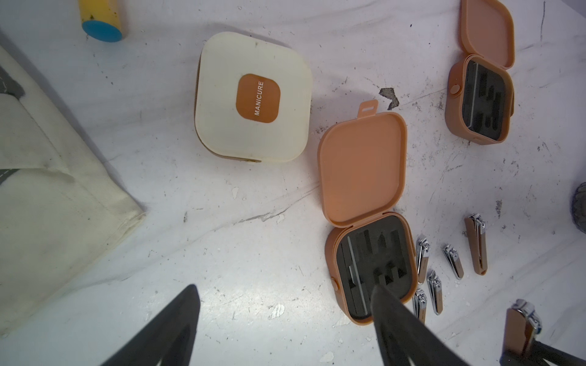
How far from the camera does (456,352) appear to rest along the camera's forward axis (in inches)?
11.64

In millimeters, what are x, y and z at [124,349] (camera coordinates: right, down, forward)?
(-49, 47, 62)

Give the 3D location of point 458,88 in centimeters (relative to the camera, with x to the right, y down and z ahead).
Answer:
(23.3, -11.7, 28.2)

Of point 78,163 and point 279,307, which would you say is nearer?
point 78,163

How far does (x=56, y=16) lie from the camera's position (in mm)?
174

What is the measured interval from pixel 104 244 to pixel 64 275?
3.5 cm

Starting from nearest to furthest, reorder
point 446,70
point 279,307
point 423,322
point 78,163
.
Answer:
1. point 78,163
2. point 279,307
3. point 423,322
4. point 446,70

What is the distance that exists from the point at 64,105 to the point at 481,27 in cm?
52.4

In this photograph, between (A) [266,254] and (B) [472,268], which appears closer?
(A) [266,254]

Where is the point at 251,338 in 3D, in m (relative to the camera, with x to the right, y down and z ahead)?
(-0.039, 0.155, 0.216)

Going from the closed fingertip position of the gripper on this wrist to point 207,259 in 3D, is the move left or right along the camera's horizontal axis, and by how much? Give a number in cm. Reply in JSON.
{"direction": "left", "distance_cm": 8.1}

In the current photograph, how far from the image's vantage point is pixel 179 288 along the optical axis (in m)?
0.197

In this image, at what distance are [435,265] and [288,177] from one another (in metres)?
0.245

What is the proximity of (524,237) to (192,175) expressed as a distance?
1.725 feet

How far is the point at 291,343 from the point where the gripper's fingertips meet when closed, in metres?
0.178

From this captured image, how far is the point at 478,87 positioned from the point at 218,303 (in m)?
0.432

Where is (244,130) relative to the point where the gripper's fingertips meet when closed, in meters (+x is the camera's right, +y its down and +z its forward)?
(-0.041, -0.094, 0.095)

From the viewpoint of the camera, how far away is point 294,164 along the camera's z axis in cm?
23.2

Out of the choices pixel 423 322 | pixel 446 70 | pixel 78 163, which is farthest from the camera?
pixel 446 70

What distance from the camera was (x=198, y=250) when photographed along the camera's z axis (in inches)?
7.99

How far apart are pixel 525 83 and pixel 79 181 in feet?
2.065

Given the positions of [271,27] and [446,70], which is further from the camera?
[446,70]

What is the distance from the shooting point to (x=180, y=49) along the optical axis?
0.201m

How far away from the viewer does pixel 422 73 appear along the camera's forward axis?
287 millimetres

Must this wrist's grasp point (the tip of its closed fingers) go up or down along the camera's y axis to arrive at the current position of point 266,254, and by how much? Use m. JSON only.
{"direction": "down", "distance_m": 0.024}

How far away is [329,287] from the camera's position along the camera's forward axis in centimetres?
24.3

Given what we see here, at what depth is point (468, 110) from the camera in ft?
0.955
